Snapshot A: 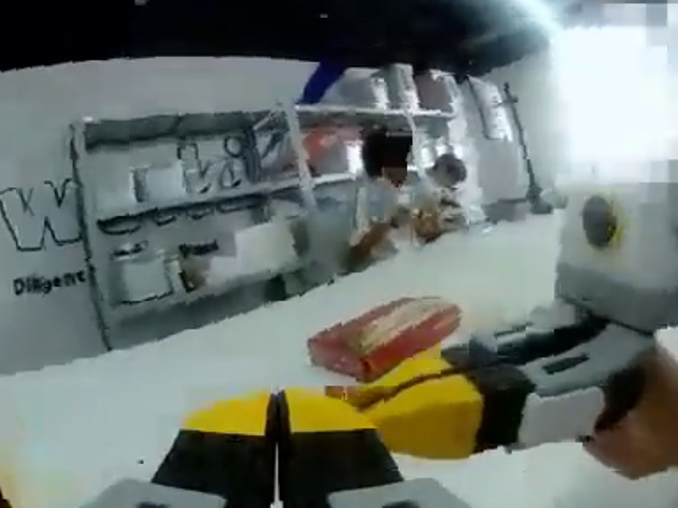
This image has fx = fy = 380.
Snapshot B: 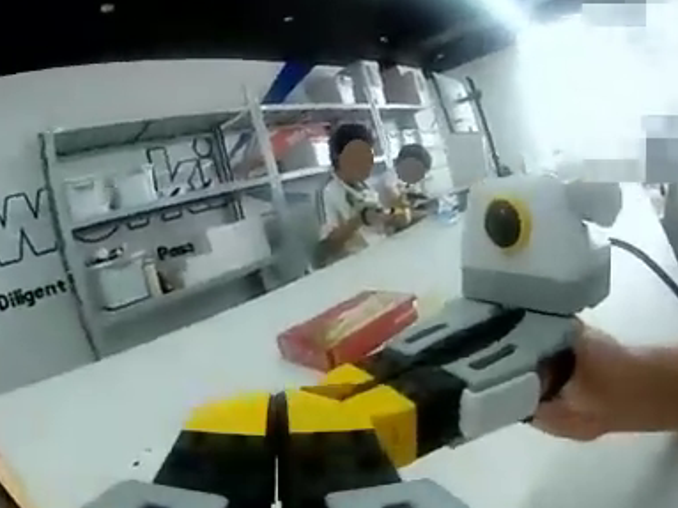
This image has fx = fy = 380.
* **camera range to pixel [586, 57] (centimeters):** 330
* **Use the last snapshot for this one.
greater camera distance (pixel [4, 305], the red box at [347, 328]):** pixel [4, 305]
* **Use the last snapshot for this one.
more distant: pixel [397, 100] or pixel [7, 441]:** pixel [397, 100]
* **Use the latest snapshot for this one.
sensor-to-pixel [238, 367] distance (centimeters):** 69
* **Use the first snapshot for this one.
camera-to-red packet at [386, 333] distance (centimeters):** 59
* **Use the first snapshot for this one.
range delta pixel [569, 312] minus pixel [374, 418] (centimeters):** 4
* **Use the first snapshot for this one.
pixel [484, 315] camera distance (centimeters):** 68
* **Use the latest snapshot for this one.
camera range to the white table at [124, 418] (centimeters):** 52
